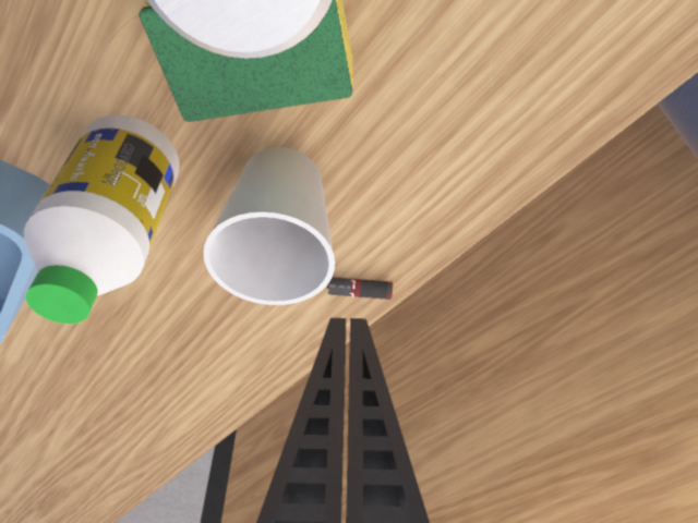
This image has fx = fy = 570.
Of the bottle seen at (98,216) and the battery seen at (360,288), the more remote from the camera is the battery.
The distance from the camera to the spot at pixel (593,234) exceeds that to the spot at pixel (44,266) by 42.0 centimeters.
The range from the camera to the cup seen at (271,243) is 37.7 centimeters.
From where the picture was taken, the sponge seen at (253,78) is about 28.9 centimeters away.
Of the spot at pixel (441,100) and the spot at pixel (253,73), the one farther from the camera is the spot at pixel (441,100).
